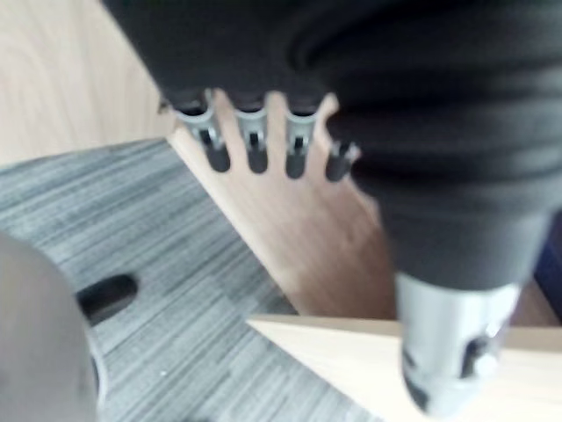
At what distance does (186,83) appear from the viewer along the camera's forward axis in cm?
7.8

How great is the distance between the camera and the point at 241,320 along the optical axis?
2.036 feet

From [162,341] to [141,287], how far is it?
0.374 ft

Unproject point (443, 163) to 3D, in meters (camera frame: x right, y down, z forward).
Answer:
(0.025, -0.009, 0.043)

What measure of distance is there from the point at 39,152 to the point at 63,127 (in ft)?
0.26

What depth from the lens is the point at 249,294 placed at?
645mm

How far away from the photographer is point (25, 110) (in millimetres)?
346

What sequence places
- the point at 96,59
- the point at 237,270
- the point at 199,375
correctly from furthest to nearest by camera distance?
the point at 237,270, the point at 199,375, the point at 96,59

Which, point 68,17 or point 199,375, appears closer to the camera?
point 68,17

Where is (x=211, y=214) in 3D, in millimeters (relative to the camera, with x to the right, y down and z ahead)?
(-188, -6, 647)

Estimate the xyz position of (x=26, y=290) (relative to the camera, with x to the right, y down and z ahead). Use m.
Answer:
(-0.135, 0.039, 0.136)

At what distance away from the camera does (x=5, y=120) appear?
13.56 inches

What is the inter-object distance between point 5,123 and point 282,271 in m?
0.54

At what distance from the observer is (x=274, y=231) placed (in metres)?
0.65

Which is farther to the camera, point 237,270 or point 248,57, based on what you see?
point 237,270

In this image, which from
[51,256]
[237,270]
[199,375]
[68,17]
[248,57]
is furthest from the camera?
[237,270]

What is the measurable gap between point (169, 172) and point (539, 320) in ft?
2.38

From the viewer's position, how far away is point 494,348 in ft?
0.24

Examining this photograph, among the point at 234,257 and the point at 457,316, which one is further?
the point at 234,257

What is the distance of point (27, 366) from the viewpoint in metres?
0.12

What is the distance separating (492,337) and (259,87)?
8.7cm

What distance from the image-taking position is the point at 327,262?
2.323 feet

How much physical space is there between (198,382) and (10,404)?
1.697ft
